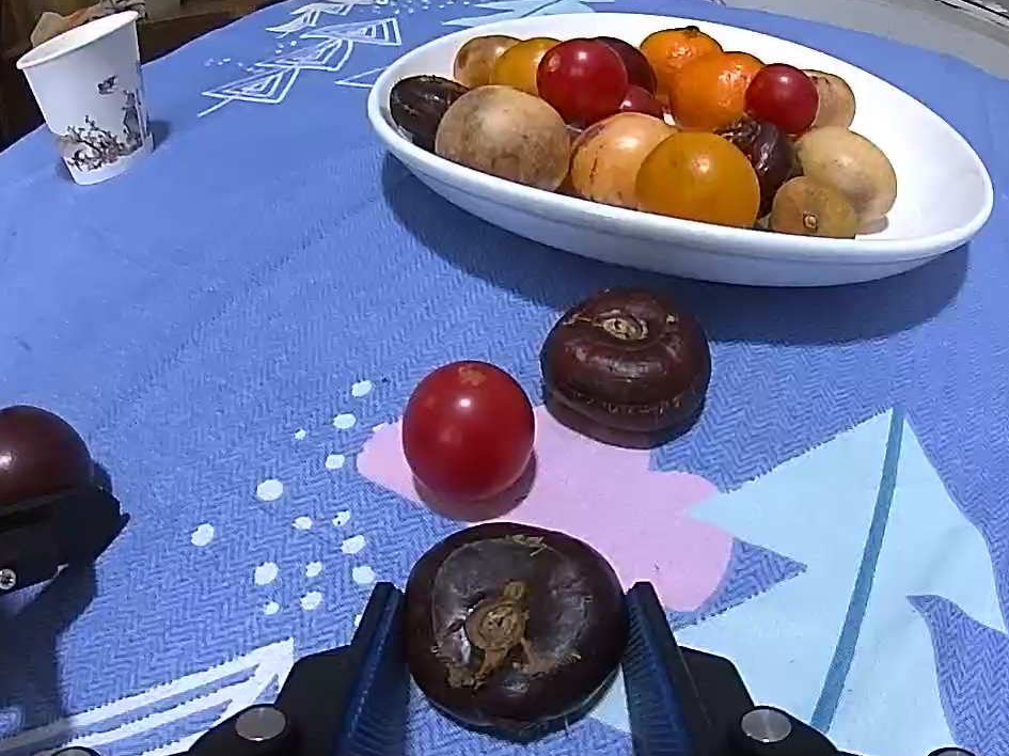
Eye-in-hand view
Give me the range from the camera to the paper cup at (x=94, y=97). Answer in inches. 10.0
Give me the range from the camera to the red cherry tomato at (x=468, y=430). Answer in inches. 5.3
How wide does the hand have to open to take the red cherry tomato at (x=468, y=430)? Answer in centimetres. 2.8
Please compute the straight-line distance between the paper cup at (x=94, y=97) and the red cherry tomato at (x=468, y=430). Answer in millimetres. 297
